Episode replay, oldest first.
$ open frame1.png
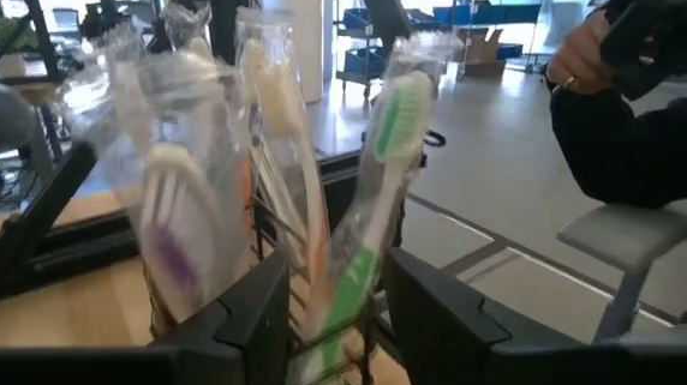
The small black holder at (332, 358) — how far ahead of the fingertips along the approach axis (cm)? 2
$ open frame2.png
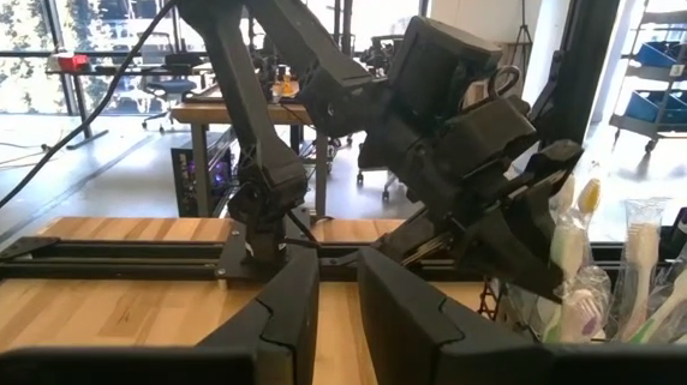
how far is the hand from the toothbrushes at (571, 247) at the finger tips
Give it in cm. 23
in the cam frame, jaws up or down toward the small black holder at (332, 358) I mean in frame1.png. down
